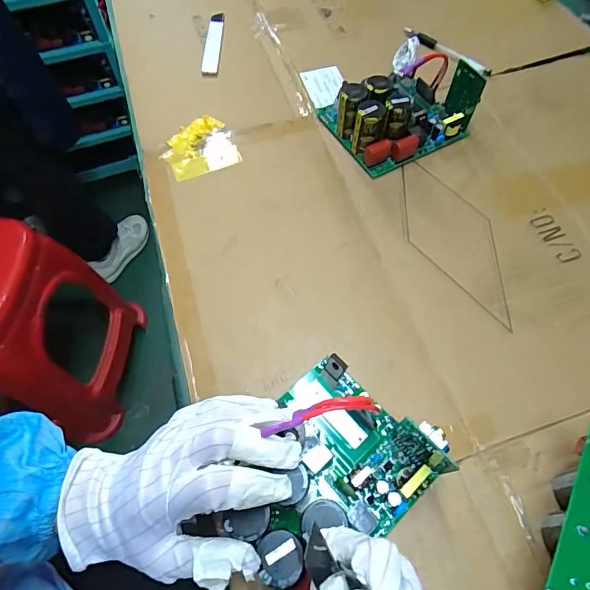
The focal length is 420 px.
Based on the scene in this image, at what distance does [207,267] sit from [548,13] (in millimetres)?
624

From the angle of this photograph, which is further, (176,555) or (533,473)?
(533,473)

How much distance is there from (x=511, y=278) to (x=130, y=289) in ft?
3.661

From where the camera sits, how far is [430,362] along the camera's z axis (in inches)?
14.10

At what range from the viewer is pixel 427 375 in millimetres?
352

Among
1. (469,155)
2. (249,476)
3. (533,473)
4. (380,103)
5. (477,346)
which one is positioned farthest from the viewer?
(469,155)

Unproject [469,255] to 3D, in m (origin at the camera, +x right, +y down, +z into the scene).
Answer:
(0.170, -0.039, 0.411)

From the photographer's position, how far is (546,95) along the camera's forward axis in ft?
1.751

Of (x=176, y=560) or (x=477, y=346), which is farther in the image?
(x=477, y=346)

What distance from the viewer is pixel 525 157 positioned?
0.486 m

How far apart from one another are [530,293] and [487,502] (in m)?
0.193

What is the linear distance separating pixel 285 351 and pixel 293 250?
0.345ft

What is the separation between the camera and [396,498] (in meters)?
0.288

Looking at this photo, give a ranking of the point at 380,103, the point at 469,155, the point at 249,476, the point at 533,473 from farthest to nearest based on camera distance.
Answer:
the point at 469,155 > the point at 380,103 > the point at 533,473 > the point at 249,476

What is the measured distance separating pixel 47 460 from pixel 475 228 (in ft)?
1.381

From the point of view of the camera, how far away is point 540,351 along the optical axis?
0.365 meters

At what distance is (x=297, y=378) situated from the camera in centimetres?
34.8

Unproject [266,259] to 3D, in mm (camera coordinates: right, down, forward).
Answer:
(-28, -34, 412)

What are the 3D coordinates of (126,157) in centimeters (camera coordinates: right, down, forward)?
(-51.5, -42.2, 129.2)

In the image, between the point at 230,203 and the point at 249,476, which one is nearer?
the point at 249,476

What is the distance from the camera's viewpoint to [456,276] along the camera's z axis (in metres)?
0.401

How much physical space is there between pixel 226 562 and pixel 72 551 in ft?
0.366

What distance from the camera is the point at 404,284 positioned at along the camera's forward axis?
0.397 metres
